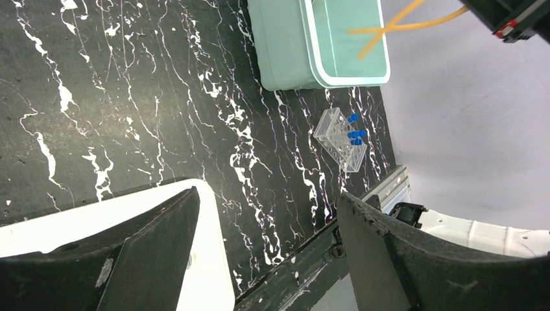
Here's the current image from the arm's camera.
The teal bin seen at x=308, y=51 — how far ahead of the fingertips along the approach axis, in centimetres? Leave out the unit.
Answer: 26
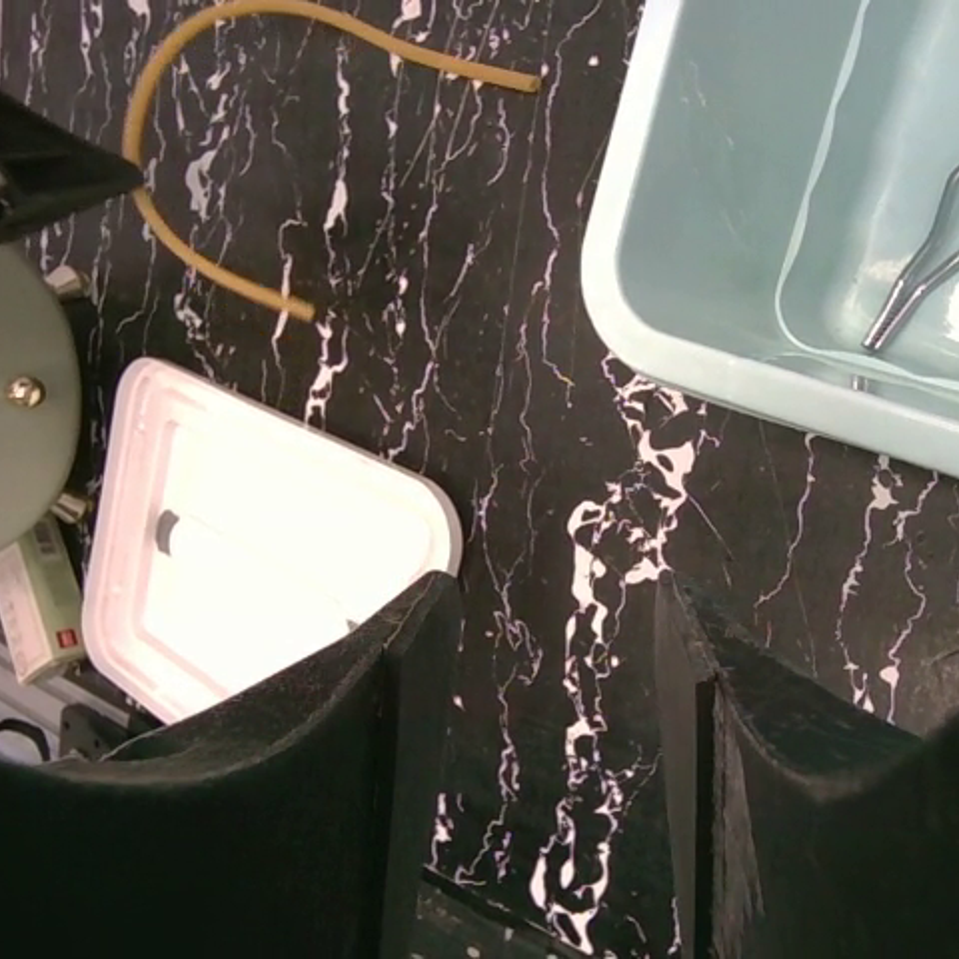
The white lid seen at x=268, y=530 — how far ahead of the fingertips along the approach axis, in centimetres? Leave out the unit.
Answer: 23
